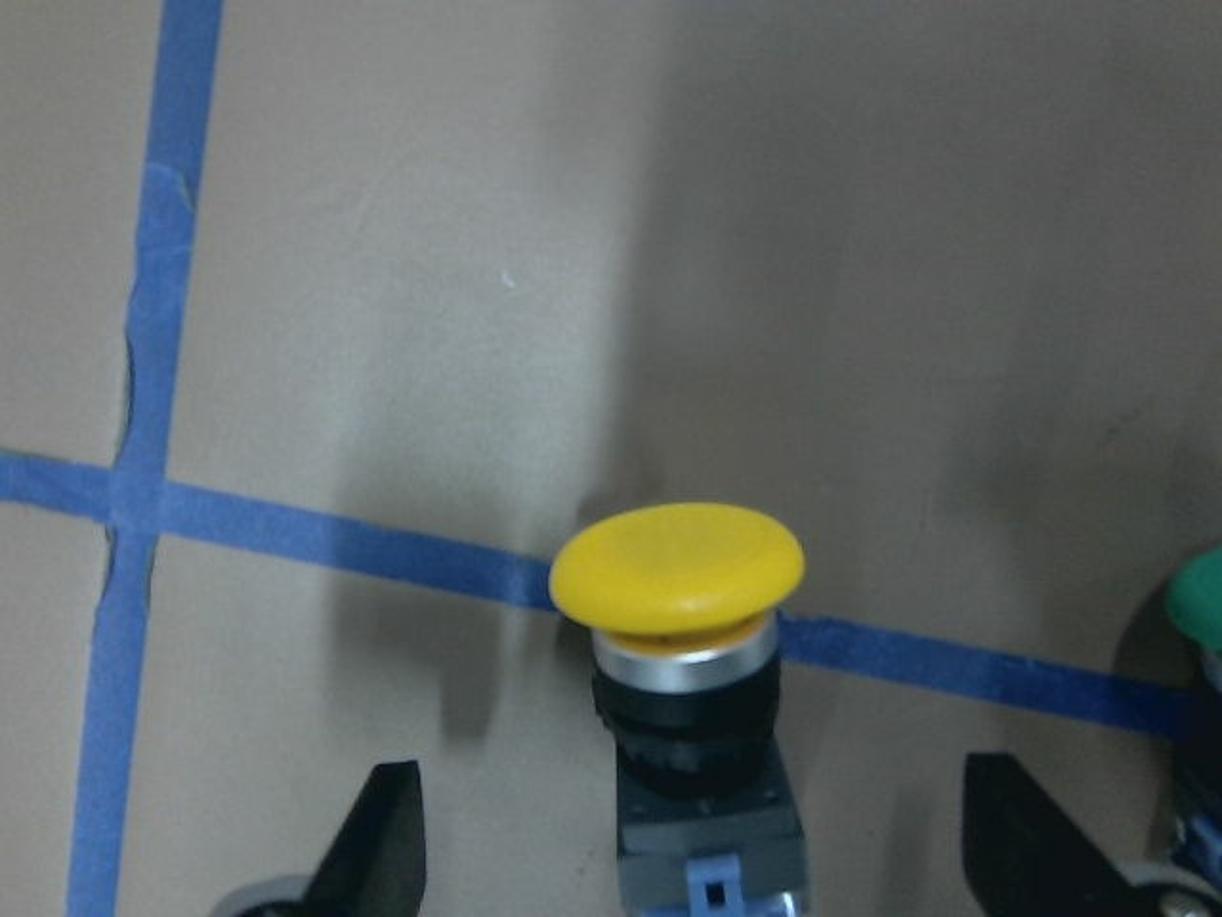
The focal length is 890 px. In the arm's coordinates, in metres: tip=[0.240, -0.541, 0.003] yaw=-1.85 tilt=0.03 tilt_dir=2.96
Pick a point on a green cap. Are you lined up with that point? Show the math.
Green cap: pixel (1186, 593)
Spot straight below the gripper: (684, 779)
Gap right in the picture ≈ 0.085 m
Gap up in the picture ≈ 0.035 m
Picture right, in the arm's axes = (cos(yaw), sin(yaw)) = (cos(-1.85), sin(-1.85)) = (-0.276, -0.961)
Picture up, in the arm's axes = (-sin(yaw), cos(yaw)) = (0.961, -0.276)
Move = gap right × picture right + gap up × picture up = 0.085 × (-0.276, -0.961) + 0.035 × (0.961, -0.276) = (0.010, -0.091) m
Goal = tip + move = (0.240, -0.541) + (0.010, -0.091) = (0.250, -0.632) m
Length of the move = √(0.010² + (-0.091)²) = 0.092 m
Lined up (within 0.02 m)? 0.092 ≥ 0.02, so no
